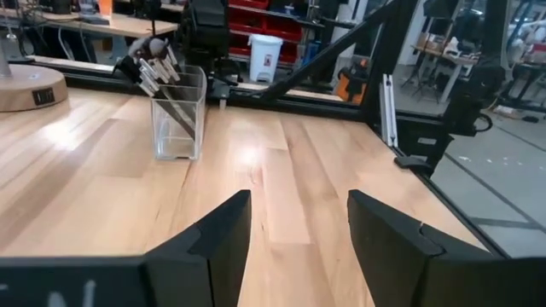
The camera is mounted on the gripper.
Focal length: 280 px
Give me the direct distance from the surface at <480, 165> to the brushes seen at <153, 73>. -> ~315.0 cm
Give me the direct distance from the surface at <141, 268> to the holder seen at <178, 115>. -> ~32.8 cm
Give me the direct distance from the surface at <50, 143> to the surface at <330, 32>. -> ~360.0 cm
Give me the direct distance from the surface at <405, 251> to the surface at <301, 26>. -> ~390.6 cm
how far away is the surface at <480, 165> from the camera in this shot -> ~263.3 cm
